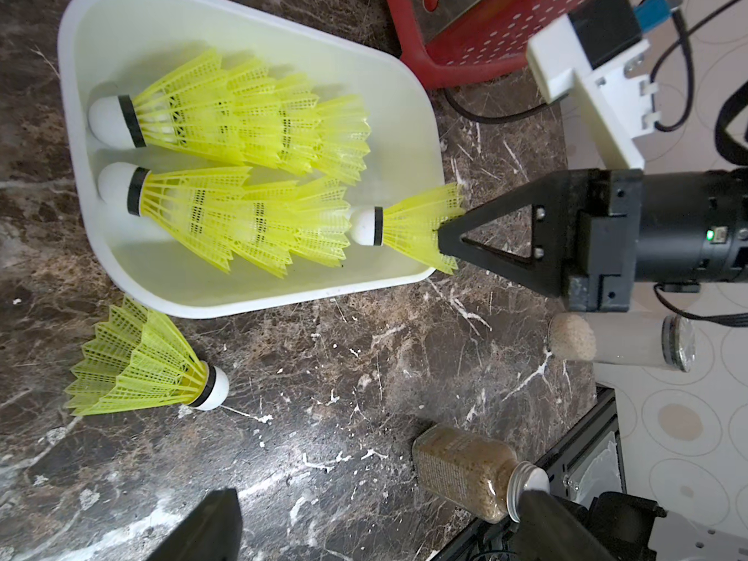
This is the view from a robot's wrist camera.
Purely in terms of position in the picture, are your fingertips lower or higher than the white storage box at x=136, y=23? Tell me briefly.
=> The fingertips are lower in the picture.
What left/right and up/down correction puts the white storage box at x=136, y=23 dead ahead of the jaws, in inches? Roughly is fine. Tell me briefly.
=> Move the gripper 5 inches to the left and 5 inches up.
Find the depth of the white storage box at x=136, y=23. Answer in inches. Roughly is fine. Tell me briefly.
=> It's about 8 inches away.
